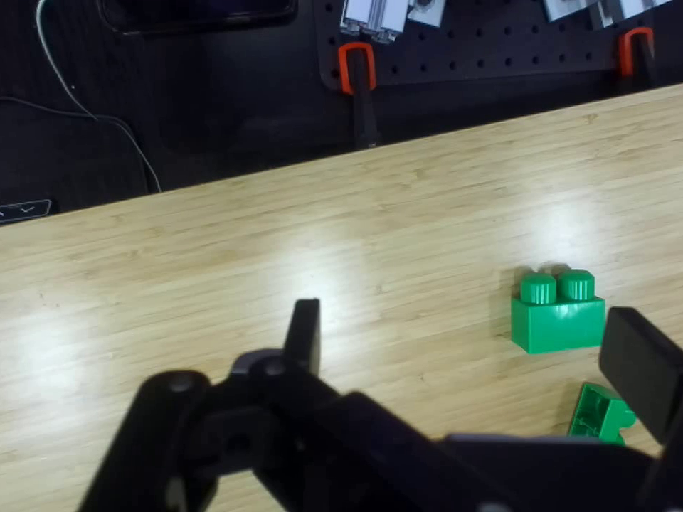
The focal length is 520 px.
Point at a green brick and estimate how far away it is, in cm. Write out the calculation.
Location: (559, 308)
Endpoints: (511, 316), (605, 306)
Size in pixels = √((605 - 511)² + (316 - 306)²) = 95 px
Physical size ≈ 7.1 cm
Distance = focal length × physical size / size in pixels = 520 × 7.1 / 95 = 38.9 cm
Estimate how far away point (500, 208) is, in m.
0.414
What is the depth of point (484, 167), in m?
0.406
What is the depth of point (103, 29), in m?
1.009
